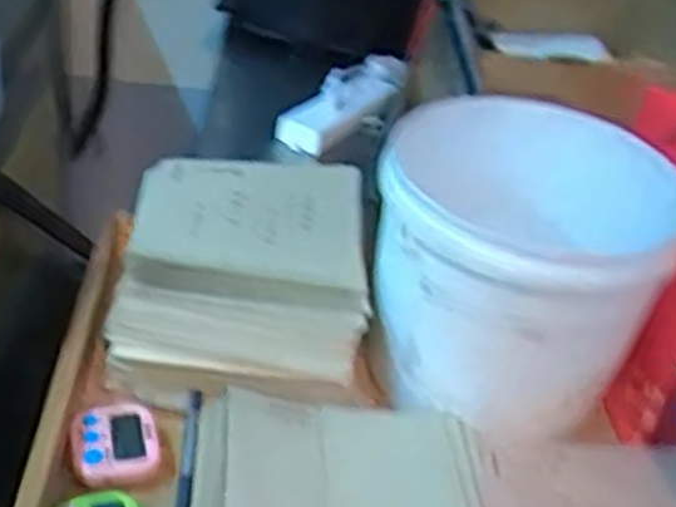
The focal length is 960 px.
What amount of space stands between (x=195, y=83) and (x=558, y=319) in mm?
1164

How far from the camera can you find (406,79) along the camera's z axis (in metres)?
1.260

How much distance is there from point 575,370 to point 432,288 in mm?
117

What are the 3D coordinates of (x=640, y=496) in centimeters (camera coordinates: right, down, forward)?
(22.1, 17.8, 71.1)

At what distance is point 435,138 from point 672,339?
235 millimetres

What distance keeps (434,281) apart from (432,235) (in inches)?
1.37

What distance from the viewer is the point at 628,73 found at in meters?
0.861

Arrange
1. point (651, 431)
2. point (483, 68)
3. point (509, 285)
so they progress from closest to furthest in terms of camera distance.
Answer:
1. point (509, 285)
2. point (651, 431)
3. point (483, 68)

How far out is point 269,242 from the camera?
78.3cm

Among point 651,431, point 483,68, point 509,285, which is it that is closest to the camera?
point 509,285

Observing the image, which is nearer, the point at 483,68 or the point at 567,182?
the point at 567,182

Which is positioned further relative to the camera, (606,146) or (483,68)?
(483,68)

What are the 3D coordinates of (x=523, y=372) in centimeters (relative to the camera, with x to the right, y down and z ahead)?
(13.0, 8.3, 67.9)

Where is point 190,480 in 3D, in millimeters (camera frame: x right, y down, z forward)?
(-101, 155, 643)

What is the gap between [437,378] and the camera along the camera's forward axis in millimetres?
705

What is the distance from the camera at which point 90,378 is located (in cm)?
71.1

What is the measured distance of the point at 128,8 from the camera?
1.737 metres

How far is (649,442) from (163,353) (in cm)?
37.0

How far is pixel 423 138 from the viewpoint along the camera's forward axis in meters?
0.775

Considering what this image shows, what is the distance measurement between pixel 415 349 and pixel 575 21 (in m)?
0.689

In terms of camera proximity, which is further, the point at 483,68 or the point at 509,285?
the point at 483,68

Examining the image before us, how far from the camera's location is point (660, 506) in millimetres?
710

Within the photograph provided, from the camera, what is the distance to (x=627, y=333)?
2.161 ft
